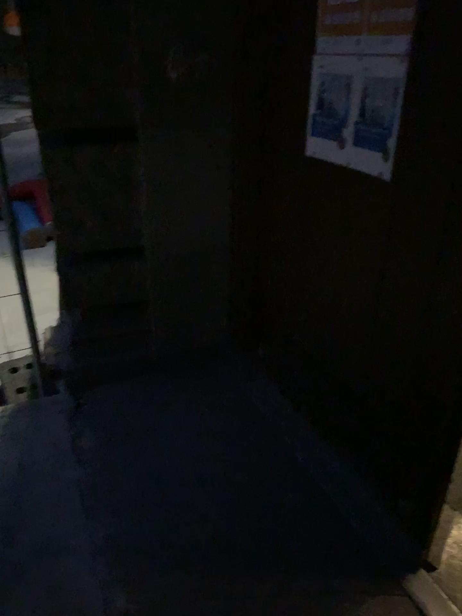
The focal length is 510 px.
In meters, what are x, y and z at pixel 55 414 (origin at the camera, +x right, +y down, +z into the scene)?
(-0.77, 0.50, 2.26)

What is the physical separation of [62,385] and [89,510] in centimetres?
79

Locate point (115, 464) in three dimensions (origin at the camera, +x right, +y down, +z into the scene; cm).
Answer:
(-44, 63, 197)

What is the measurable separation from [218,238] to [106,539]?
1295 millimetres

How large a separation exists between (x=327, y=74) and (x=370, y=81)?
0.77 feet

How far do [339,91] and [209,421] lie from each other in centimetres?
139

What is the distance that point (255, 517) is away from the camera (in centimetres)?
174

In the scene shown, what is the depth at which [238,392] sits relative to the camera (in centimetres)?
239

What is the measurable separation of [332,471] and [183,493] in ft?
1.83

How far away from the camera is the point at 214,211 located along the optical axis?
2248mm

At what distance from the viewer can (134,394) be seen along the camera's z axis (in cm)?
237

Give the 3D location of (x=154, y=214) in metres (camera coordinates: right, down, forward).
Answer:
(-0.33, -0.37, 2.19)

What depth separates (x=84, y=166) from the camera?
2068mm

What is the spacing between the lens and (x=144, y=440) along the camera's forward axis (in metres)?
2.09

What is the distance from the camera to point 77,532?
5.58 feet

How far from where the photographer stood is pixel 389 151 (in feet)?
4.51

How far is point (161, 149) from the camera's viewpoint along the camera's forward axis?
206cm

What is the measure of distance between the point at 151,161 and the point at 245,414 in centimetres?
114
